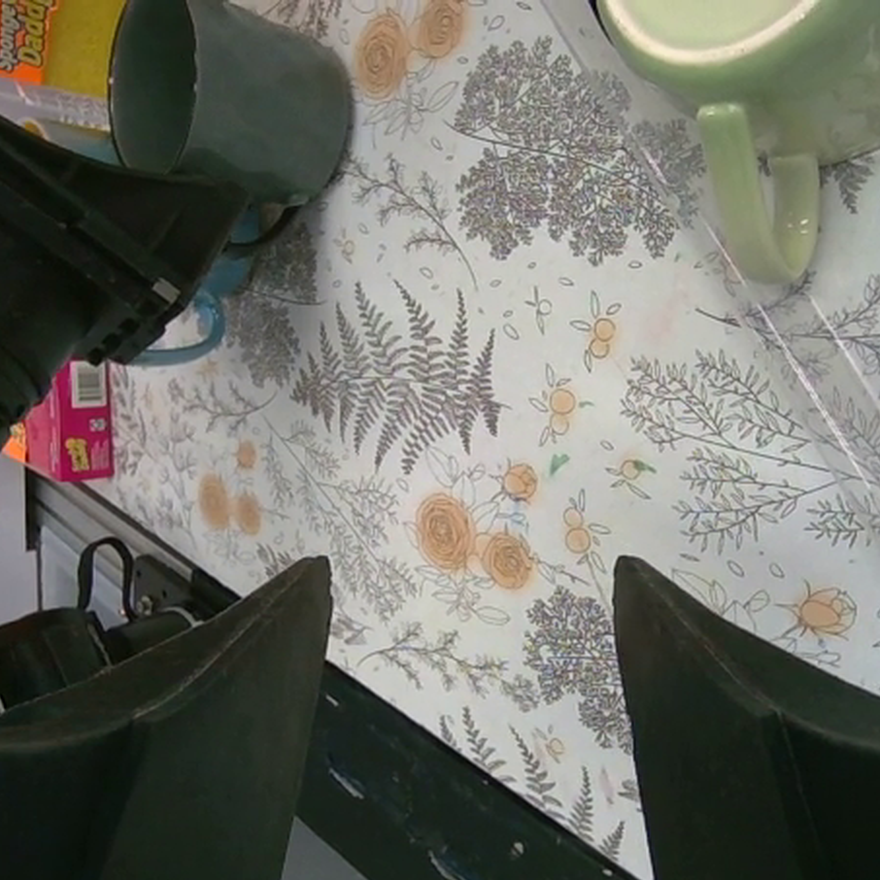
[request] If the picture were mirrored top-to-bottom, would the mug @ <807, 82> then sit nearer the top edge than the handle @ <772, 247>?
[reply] No
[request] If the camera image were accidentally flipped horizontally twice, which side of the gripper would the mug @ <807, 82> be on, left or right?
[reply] Right
